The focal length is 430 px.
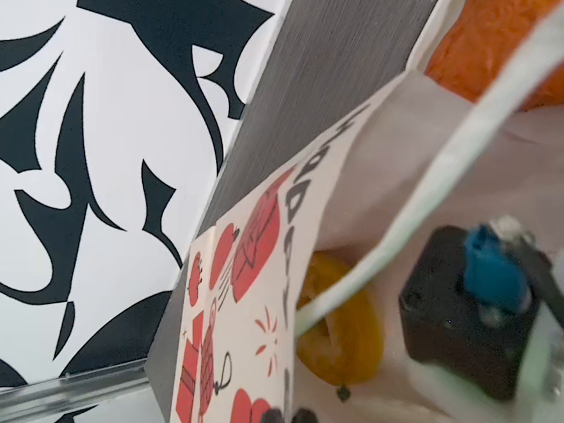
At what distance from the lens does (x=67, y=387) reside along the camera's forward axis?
1.998 feet

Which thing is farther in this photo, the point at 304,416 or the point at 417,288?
the point at 417,288

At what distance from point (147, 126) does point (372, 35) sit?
24.8cm

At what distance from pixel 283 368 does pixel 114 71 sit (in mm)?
380

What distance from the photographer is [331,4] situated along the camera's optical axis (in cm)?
37.1

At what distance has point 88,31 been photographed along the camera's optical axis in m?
0.370

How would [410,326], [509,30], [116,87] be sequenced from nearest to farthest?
[410,326] → [509,30] → [116,87]

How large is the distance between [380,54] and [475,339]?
26.9cm

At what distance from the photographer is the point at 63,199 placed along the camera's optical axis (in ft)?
1.482

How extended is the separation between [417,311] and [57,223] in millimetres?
445

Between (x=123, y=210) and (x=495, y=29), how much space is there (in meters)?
0.418

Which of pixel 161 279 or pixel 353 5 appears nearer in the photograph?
pixel 353 5

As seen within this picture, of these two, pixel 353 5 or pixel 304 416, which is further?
pixel 353 5

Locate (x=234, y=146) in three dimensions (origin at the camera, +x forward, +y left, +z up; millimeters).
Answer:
(477, 52, 69)

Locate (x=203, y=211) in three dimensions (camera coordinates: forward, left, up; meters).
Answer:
(0.565, 0.102, 0.001)

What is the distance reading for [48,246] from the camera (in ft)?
1.560

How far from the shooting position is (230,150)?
48.3cm

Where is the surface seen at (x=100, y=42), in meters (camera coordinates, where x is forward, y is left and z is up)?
(0.380, 0.163, 0.143)

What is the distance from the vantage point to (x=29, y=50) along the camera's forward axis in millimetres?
355

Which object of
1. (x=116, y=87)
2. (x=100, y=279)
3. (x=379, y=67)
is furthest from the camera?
(x=100, y=279)

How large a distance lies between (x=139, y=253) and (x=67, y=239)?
0.298ft

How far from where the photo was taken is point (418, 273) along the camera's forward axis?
0.412 feet

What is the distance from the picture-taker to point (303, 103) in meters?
0.396
